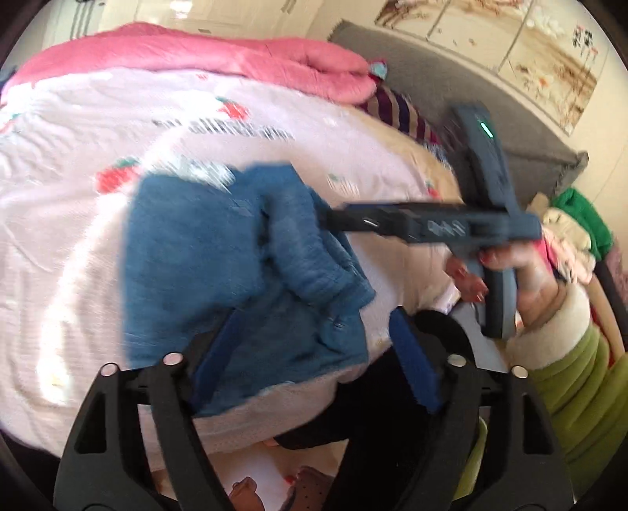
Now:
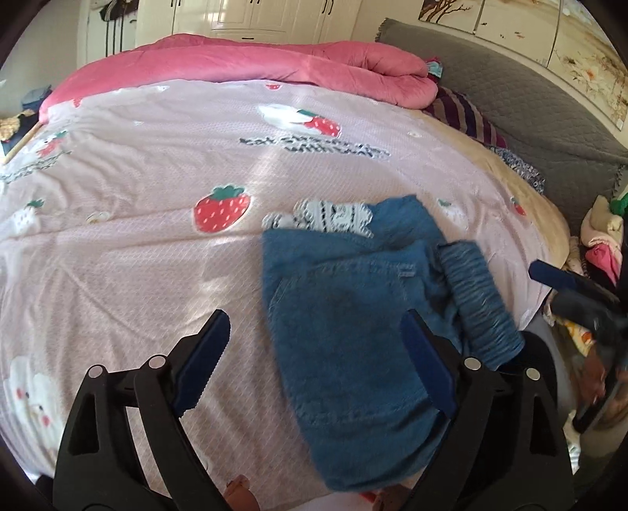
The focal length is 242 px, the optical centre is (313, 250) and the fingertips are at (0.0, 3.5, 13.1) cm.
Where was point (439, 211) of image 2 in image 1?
[324, 182]
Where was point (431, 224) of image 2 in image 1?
[296, 184]
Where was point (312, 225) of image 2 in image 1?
[168, 175]
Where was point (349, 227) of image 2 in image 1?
[203, 178]
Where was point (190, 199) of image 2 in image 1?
[99, 168]
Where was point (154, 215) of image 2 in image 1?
[70, 180]
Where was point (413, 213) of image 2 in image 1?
[279, 177]
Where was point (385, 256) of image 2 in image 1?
[222, 198]
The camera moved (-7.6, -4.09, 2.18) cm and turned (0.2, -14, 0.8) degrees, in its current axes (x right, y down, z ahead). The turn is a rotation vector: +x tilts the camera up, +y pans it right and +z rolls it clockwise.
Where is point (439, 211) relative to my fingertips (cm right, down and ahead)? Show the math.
In image 1: (324, 182)
Lens distortion: too large to triangulate
Estimated depth: about 29.0 cm
Right of the camera: about 16.8 cm
Down from the camera: about -5.3 cm
Offset = (right, down, depth) - fingertips = (16.8, -5.3, 29.0) - (0.0, 3.5, 13.1) = (16.8, -8.8, 15.9) cm
If I closed now, would that point be between the fingertips? no
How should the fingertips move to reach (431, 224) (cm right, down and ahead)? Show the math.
In image 1: (296, 184)
Lens distortion: too large to triangulate
Estimated depth: about 22.0 cm
Right of the camera: about 11.8 cm
Down from the camera: about -2.7 cm
Offset = (right, down, depth) - fingertips = (11.8, -2.7, 22.0) - (0.0, 3.5, 13.1) = (11.8, -6.2, 8.9) cm
If I closed now, would that point be between the fingertips? no
